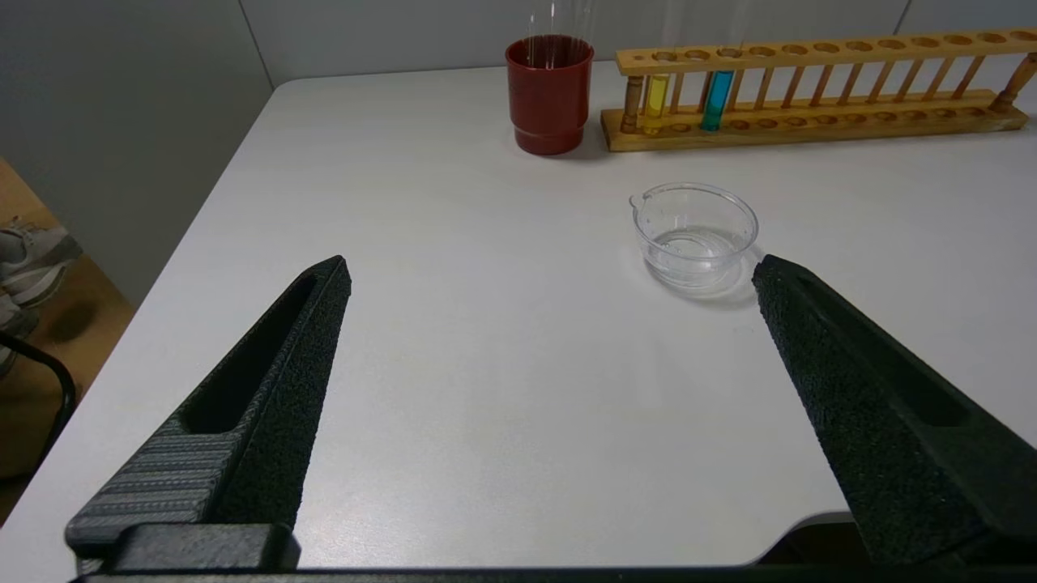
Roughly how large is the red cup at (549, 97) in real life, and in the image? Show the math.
Physical size ≈ 11.3 cm
Edges: (549, 35), (549, 154)
Size in pixels = 154 - 35 = 119 px
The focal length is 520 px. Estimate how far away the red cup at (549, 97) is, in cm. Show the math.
Distance = focal length × physical size / size in pixels = 520 × 11.3 / 119 = 49.4 cm
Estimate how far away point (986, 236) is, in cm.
40.3
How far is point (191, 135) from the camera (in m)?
0.741
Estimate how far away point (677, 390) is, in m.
0.322
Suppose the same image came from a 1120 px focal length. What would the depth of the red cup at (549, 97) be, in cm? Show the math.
Distance = focal length × physical size / size in pixels = 1120 × 11.3 / 119 = 106.4 cm
